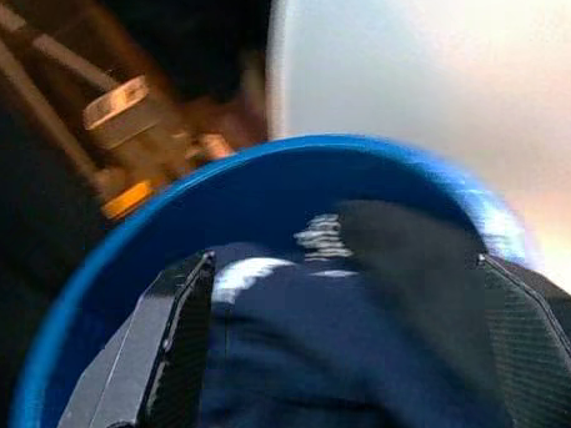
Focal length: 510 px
**Question:** Nearer to camera: pixel (x=84, y=282), or pixel (x=231, y=276)? Answer in a sentence.
**Answer:** From the camera's viewpoint, the closer of pixel (x=84, y=282) and pixel (x=231, y=276) is pixel (x=231, y=276).

**Question:** Seen from the camera, which is farther off, pixel (x=185, y=396) or pixel (x=327, y=211)? Answer in a sentence.
**Answer:** Between pixel (x=185, y=396) and pixel (x=327, y=211), the object deeper in the scene is pixel (x=327, y=211).

**Question:** Need depth of pixel (x=193, y=283) from the camera. Use centimeters. Answer in a sentence.
**Answer:** The depth of pixel (x=193, y=283) is 9.5 cm.

**Question:** If I'm looking through this camera, how far away is pixel (x=159, y=383) (centimeters)? Answer in a sentence.
**Answer:** The range from the camera to pixel (x=159, y=383) is 7.6 cm.

**Question:** For this image, determine the depth of pixel (x=531, y=406). Use centimeters. Answer in a sentence.
**Answer:** From where the picture was taken, pixel (x=531, y=406) is about 8.7 cm away.

